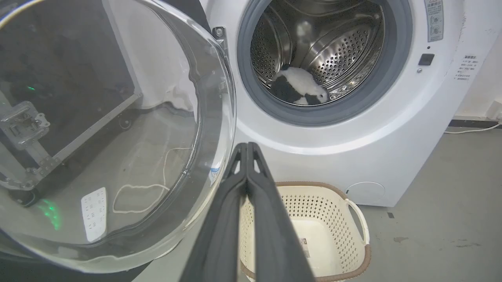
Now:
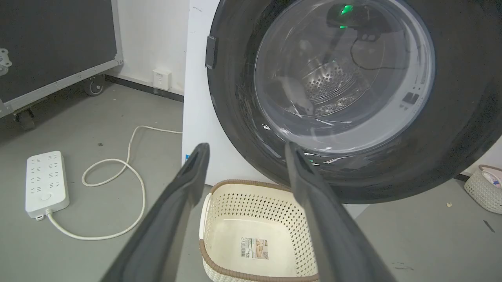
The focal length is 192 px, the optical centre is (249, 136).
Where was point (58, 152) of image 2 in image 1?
[103, 188]
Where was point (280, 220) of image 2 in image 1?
[315, 215]
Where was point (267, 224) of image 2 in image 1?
[303, 221]
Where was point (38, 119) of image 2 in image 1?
[85, 161]
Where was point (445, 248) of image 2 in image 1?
out of view
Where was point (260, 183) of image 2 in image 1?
[285, 182]
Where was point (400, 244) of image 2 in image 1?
[460, 219]
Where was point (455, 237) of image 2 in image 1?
out of view
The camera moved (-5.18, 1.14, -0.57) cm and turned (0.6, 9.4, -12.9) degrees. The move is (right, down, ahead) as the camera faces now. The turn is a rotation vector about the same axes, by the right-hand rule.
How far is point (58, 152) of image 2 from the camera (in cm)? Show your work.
Same point in image 1: (103, 188)
Lens distortion: too large to triangulate
Depth ≈ 64.8 cm
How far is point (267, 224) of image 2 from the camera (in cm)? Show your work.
Same point in image 1: (303, 221)
Lens distortion: small
Without the rotation = (303, 221) rotated by (-0.6, -9.4, 12.9) degrees = (251, 228)
Shift in x = 251 - 267 = -16 px
Pixels from centre = 251 - 249 = 2 px
Depth = (focal length × move right - pixels from centre × move ahead) / shift = (192 × (-5.18) - 2 × (-0.57)) / (-16) = (-994.56 - (-1.14)) / (-16) = -993.42 / (-16) = 62.1 cm
